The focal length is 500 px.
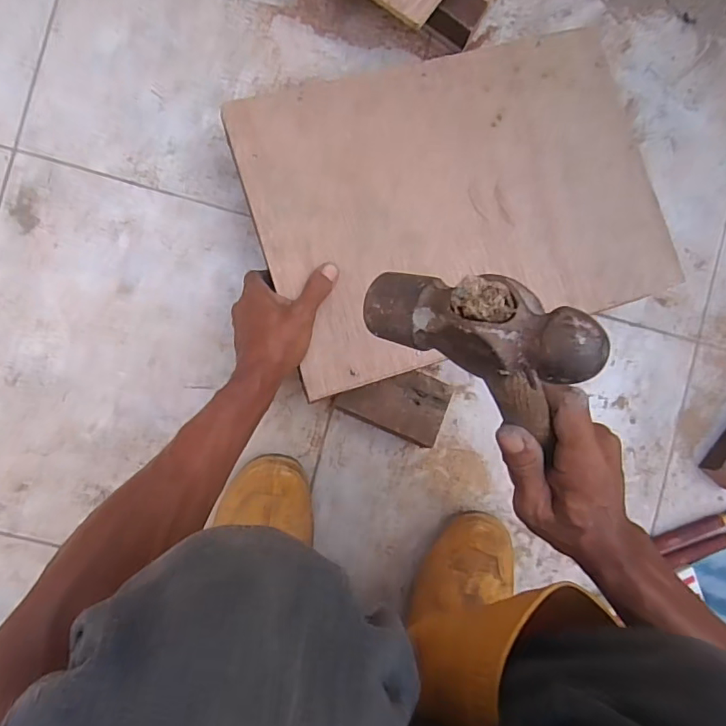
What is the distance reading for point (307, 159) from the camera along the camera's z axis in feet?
1.553

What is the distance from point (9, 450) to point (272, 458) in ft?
0.937

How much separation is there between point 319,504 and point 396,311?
0.362 metres

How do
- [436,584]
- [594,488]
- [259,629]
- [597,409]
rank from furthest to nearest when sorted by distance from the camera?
[597,409] > [436,584] > [594,488] > [259,629]

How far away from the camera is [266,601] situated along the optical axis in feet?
0.522

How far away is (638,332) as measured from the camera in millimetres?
583

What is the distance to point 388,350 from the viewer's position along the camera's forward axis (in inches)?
18.28

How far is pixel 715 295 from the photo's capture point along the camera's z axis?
0.592m

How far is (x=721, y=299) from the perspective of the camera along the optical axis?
1.938ft

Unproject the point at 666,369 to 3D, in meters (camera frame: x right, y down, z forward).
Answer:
(0.360, 0.007, 0.589)

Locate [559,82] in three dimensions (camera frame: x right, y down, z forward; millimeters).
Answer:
(205, -293, 518)

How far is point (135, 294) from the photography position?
541 mm

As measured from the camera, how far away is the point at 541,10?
57.9 centimetres

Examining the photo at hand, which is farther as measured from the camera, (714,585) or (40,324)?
(714,585)

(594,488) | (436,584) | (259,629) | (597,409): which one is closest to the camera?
(259,629)

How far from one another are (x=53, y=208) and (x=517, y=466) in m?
0.542

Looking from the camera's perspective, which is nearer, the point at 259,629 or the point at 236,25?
the point at 259,629

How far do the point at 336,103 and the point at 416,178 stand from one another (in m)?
0.105

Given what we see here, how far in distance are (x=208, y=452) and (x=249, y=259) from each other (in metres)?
0.261

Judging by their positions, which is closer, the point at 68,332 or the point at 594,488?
the point at 594,488

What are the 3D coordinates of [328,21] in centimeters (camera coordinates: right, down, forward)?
(-3.9, -38.4, 55.9)

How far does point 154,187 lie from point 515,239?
39.1 cm

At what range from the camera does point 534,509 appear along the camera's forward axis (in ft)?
0.990
